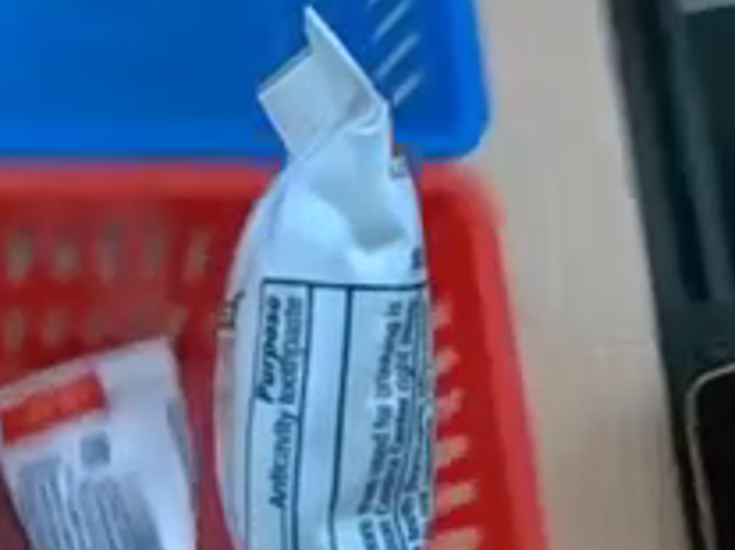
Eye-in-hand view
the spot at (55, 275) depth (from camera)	17.1cm
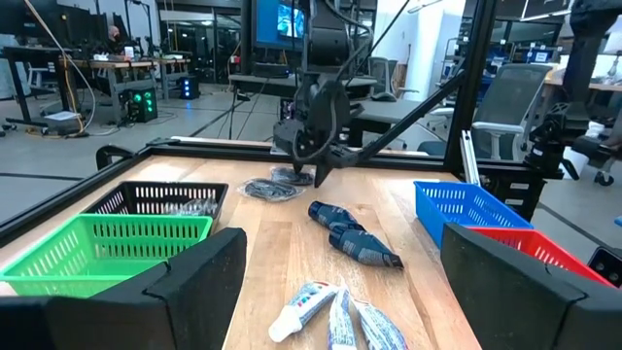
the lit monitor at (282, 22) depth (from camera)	119.6cm
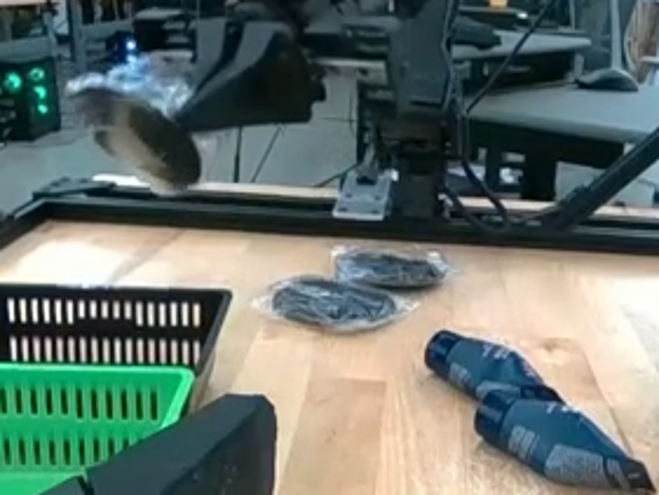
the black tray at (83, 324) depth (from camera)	48.3cm
